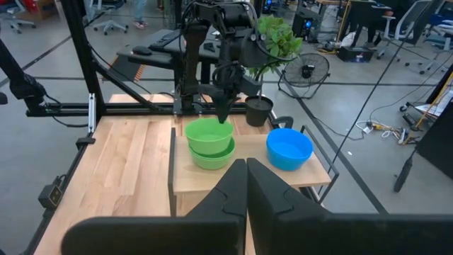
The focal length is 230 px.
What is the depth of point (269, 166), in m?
0.606
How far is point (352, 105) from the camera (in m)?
2.867
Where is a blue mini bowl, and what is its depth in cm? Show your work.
Position in the image: (290, 146)
Opposite edges: (267, 149), (313, 149)
Apparent span = 313 - 267 = 46 px
Real span ≈ 11.4 cm
Distance = focal length · real span / apparent span = 230 · 11.4 / 46 = 57.0 cm
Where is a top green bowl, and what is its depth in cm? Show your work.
Position in the image: (208, 134)
Opposite edges: (186, 136), (231, 136)
Apparent span = 231 - 186 = 45 px
Real span ≈ 11.4 cm
Distance = focal length · real span / apparent span = 230 · 11.4 / 45 = 58.3 cm
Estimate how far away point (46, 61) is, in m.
3.100
